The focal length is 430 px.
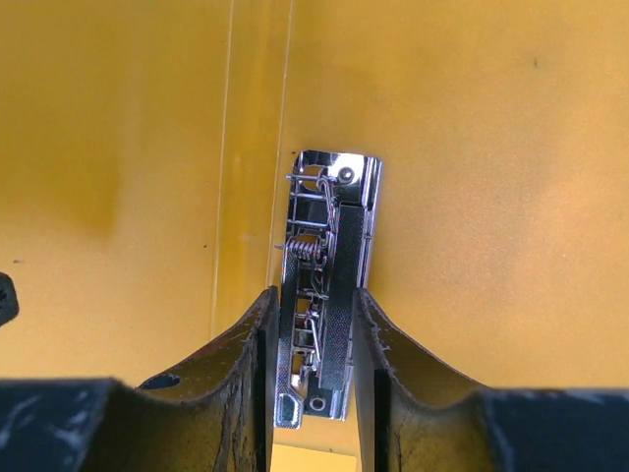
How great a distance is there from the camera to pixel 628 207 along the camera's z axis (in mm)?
136

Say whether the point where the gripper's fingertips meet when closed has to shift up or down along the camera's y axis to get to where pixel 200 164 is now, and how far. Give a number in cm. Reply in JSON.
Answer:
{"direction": "up", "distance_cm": 4.6}

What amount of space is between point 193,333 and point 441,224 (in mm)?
101

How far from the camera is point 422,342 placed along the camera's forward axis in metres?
0.15

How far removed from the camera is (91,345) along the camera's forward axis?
169 mm

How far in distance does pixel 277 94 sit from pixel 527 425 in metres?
0.13

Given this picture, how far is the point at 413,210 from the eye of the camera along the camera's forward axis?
0.14 meters

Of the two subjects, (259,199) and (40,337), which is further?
(40,337)

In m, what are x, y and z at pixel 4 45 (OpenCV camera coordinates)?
(-0.105, -0.065, 0.147)

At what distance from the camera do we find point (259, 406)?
0.08m

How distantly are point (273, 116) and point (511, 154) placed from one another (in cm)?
7.9

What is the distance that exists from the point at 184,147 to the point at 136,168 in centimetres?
2.0

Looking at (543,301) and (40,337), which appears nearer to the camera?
(543,301)

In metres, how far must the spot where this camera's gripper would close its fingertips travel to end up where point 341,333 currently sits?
0.01

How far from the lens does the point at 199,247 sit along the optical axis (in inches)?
6.11

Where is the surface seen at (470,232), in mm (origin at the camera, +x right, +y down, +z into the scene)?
(53, -1, 143)

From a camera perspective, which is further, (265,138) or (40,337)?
(40,337)

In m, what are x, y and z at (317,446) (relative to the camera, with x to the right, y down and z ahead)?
(0.001, 0.084, 0.168)

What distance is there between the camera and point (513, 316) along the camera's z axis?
14.8 cm

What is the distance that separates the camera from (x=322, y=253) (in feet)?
0.47

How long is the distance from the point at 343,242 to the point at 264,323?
0.139ft

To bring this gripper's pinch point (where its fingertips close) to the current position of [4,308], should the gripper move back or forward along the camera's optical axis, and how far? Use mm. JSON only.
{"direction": "back", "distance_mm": 42}

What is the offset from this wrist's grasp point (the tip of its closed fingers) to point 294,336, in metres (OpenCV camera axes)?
(-0.008, 0.014, 0.002)

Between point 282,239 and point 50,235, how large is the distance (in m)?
0.09

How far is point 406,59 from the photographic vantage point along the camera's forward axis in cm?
13.4
